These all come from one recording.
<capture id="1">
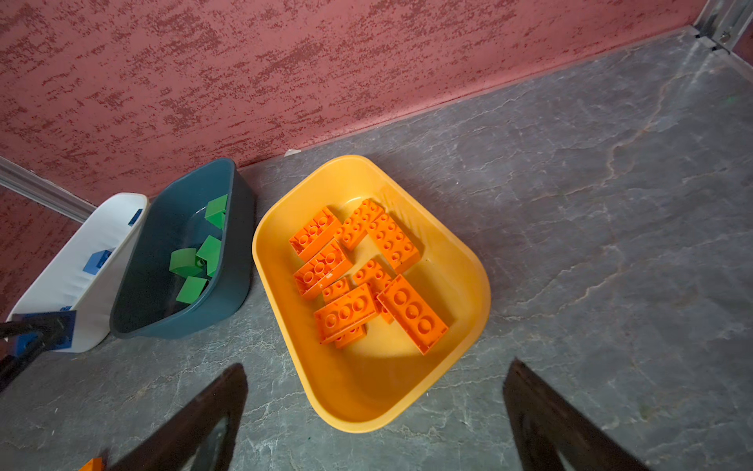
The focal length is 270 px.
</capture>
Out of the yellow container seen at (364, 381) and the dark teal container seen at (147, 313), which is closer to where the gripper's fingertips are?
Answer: the yellow container
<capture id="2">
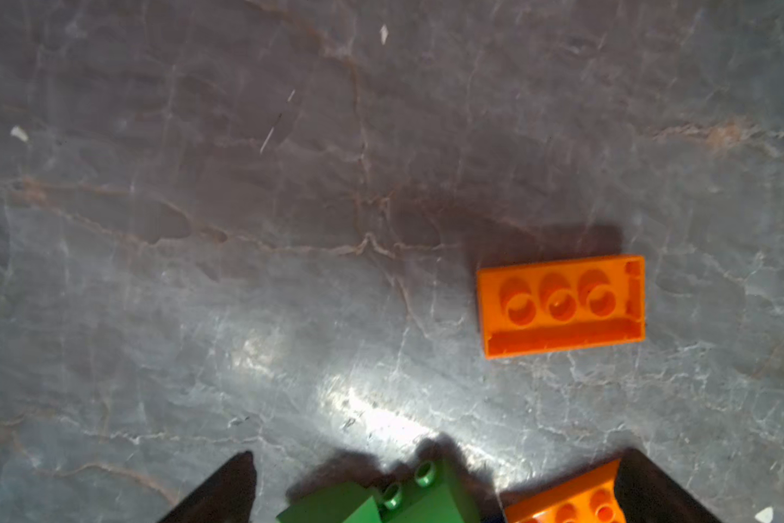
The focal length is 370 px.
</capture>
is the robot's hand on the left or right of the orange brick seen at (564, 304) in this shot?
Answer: left
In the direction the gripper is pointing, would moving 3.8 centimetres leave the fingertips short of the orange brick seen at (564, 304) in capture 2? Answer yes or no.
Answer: yes
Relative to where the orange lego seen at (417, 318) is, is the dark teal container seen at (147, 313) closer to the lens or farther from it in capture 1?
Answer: farther
